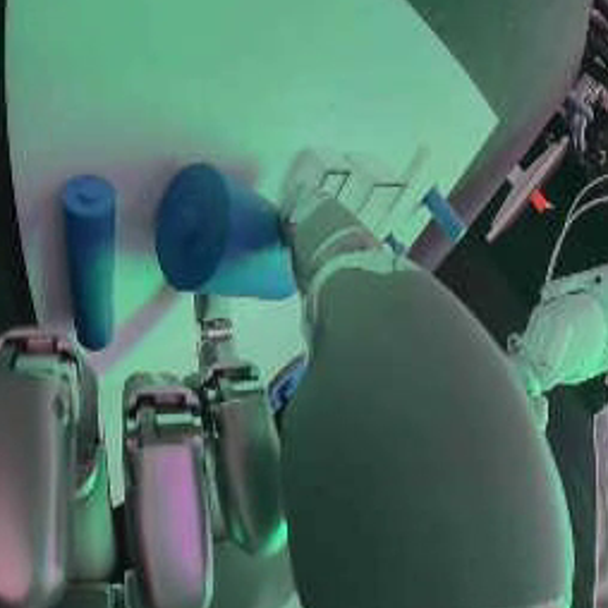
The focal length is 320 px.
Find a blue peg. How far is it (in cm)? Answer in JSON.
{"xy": [84, 254], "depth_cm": 7.4}
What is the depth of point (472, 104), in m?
0.201
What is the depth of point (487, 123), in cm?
25.3
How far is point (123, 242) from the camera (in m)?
0.100
